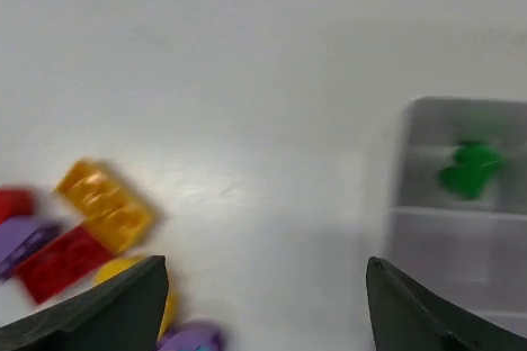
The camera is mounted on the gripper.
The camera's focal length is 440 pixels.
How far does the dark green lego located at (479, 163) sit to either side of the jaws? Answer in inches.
Right 5.1 in.

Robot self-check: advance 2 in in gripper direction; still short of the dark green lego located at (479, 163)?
Yes.

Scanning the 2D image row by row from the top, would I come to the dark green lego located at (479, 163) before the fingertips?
Yes.

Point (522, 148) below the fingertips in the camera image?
No.

